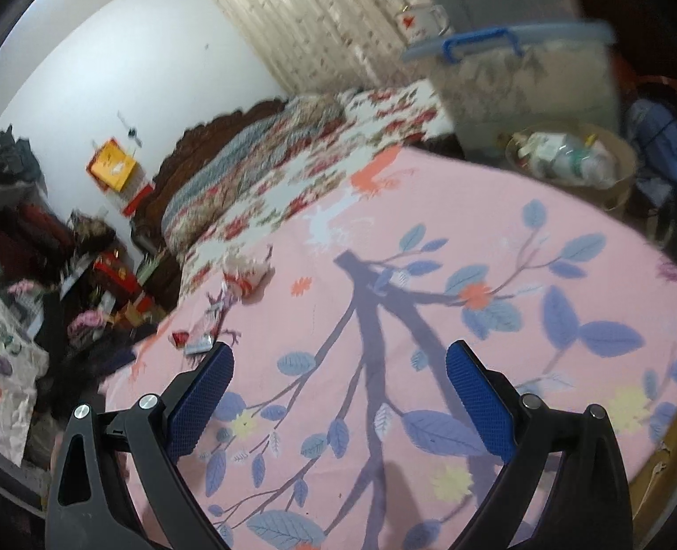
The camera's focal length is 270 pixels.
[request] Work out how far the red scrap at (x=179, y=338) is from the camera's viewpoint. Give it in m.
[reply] 0.357 m
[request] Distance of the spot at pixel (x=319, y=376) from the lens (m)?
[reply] 0.220 m
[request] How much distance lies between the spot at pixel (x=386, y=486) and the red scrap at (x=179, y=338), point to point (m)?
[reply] 0.357 m
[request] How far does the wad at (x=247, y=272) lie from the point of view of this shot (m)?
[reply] 0.368 m
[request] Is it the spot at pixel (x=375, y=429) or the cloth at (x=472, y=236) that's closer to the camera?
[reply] the spot at pixel (x=375, y=429)
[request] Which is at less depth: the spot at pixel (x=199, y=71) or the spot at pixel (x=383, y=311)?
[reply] the spot at pixel (x=383, y=311)
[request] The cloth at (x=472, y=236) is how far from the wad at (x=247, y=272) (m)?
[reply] 0.289 m
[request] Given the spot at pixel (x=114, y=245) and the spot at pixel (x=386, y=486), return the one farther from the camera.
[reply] the spot at pixel (x=114, y=245)
